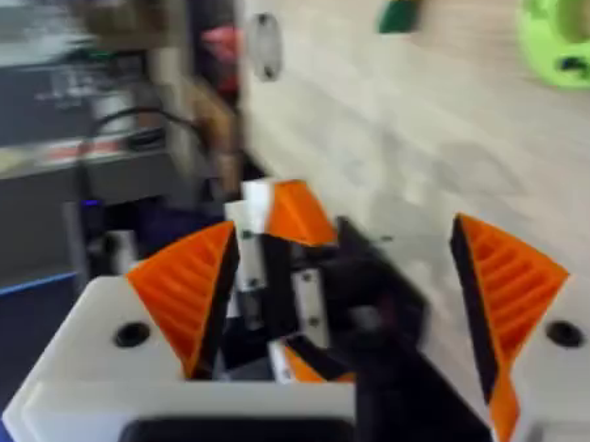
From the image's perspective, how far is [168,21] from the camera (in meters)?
2.114

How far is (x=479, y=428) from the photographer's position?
458 mm

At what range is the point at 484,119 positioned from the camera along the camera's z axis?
0.367 m

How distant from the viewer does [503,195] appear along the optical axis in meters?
0.365

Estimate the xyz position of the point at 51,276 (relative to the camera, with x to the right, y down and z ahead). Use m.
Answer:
(-1.898, 0.433, 3.926)

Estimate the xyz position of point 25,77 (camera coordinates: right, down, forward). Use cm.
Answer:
(-184.4, -98.9, 341.6)

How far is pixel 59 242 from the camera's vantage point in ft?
12.511

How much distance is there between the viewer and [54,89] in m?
3.501

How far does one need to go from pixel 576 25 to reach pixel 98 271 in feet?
1.279

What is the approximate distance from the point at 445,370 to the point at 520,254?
39.5 centimetres

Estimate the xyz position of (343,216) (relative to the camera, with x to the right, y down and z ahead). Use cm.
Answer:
(6.7, -0.6, 65.0)

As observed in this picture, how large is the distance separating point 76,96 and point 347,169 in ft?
11.399

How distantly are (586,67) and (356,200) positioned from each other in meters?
0.361

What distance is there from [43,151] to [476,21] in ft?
12.521

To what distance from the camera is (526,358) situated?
0.337 ft

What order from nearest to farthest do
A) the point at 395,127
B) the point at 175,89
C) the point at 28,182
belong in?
the point at 395,127
the point at 175,89
the point at 28,182

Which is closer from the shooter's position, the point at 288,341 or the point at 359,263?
the point at 288,341

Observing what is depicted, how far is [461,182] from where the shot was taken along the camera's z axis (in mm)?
409

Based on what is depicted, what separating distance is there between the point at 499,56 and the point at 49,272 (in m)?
4.143

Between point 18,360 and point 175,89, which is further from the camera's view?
point 18,360

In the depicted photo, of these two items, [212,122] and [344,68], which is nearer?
[344,68]

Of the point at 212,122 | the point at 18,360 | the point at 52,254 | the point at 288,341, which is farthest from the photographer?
the point at 52,254

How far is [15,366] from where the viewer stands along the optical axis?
10.701ft
